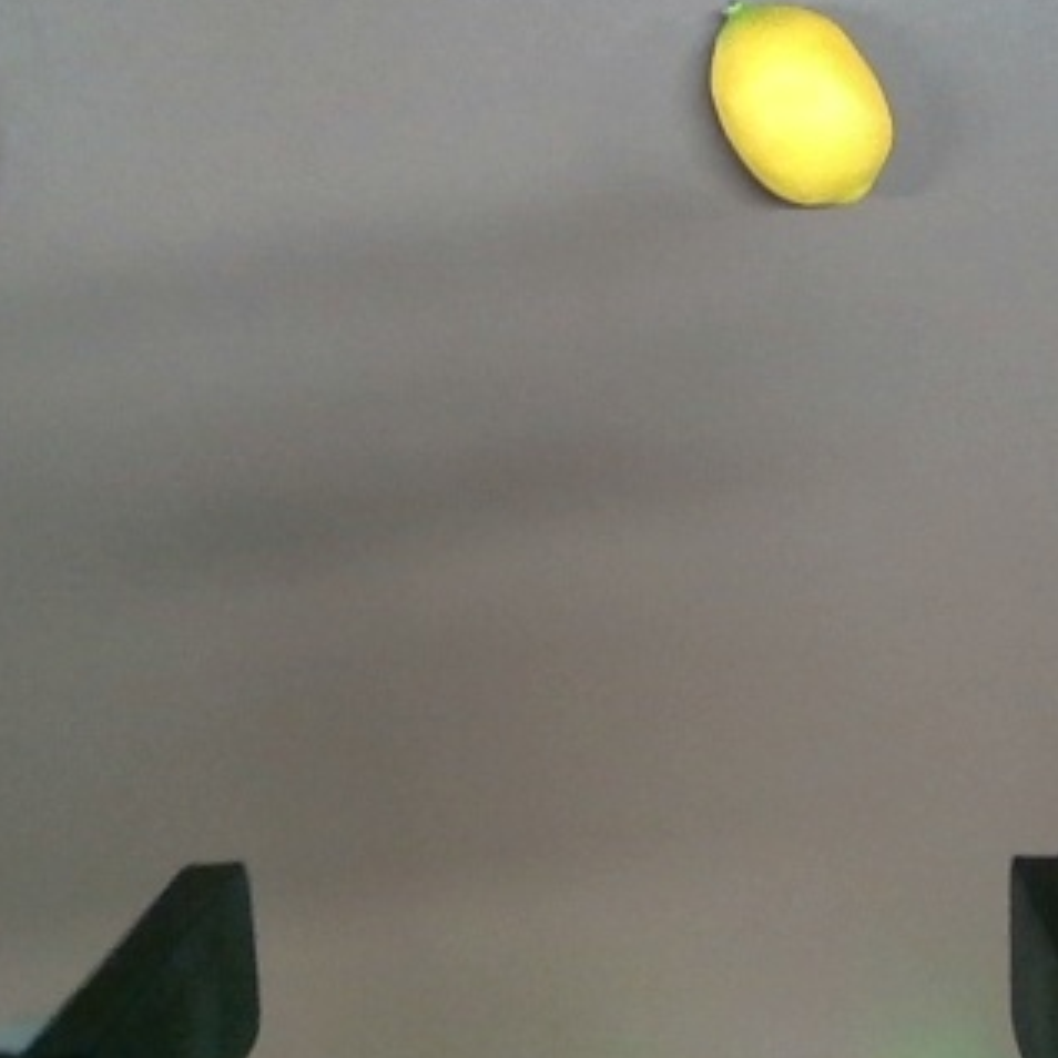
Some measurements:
[request] Hey, how wide's the lemon at (x=796, y=94) (cm)?
[reply] Maybe 6.7cm.
[request] How far from the camera would you say the lemon at (x=796, y=94) is (cm)?
[reply] Somewhere near 50.0cm.
